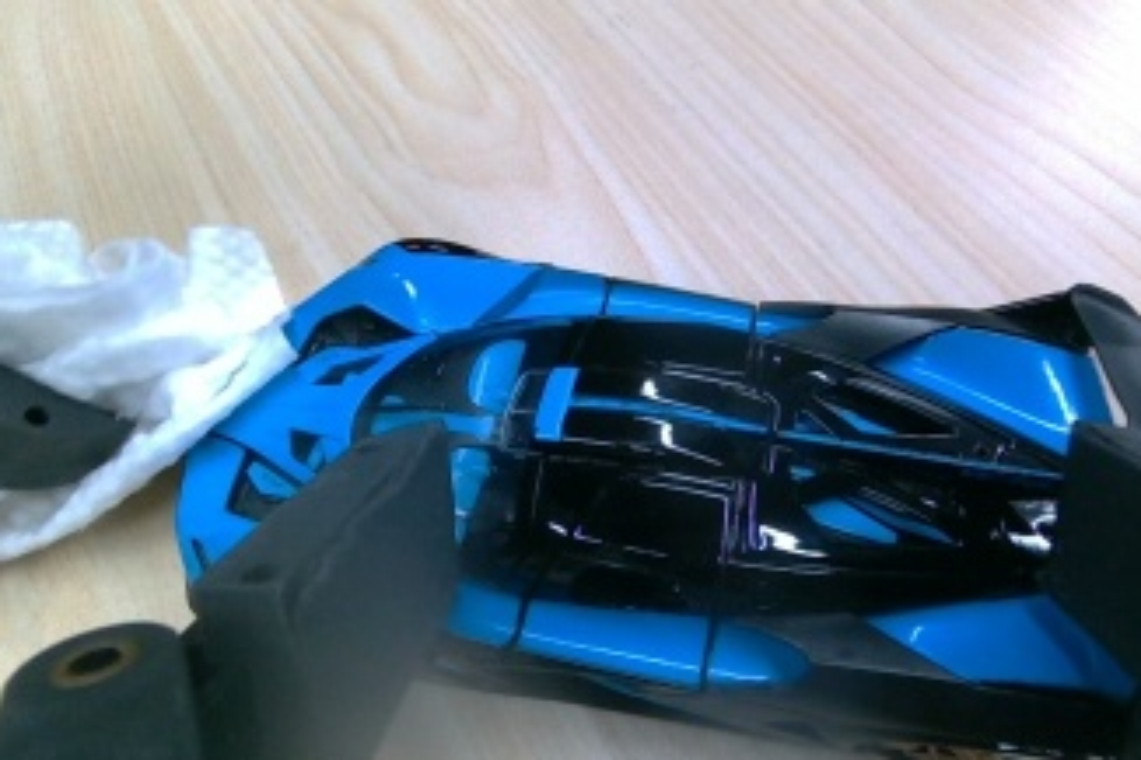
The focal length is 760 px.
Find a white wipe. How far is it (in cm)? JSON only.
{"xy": [138, 323], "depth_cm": 11.1}
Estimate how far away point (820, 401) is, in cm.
10.6
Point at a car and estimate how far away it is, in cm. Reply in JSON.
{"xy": [754, 481], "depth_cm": 9.7}
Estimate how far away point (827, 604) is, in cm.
9.5
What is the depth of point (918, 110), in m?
0.190
